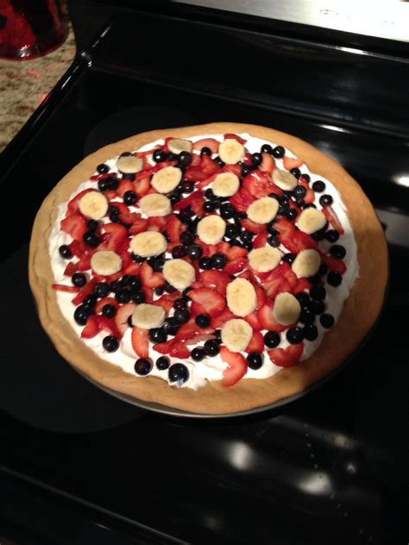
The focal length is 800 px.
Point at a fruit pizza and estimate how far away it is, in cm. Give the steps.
Position in the image: (208, 266)
Opposite edges: (29, 268), (386, 266)
Size in the image = sqrt((386 - 29)^2 + (268 - 266)^2) = 357 px
True size: about 35.7 cm
Depth = focal length * true size / size in the image = 800 * 35.7 / 357 = 80.0 cm
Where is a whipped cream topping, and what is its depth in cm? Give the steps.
Position in the image: (209, 364)
Opposite edges: (61, 310), (356, 258)
Size in the image = sqrt((356 - 61)^2 + (310 - 258)^2) = 300 px
True size: about 28.8 cm
Depth = focal length * true size / size in the image = 800 * 28.8 / 300 = 76.8 cm
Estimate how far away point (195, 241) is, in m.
0.823
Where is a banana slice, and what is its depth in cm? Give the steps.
Position in the image: (241, 297)
Opposite edges: (237, 278), (244, 316)
Size in the image = sqrt((244 - 237)^2 + (316 - 278)^2) = 39 px
True size: about 3.6 cm
Depth = focal length * true size / size in the image = 800 * 3.6 / 39 = 73.8 cm
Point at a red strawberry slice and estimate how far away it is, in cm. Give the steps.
Position in the image: (233, 366)
Opposite edges: (225, 347), (234, 384)
Size in the image = sqrt((234 - 225)^2 + (384 - 347)^2) = 38 px
True size: about 3.5 cm
Depth = focal length * true size / size in the image = 800 * 3.5 / 38 = 73.7 cm
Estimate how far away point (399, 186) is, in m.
0.888
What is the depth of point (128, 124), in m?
0.971
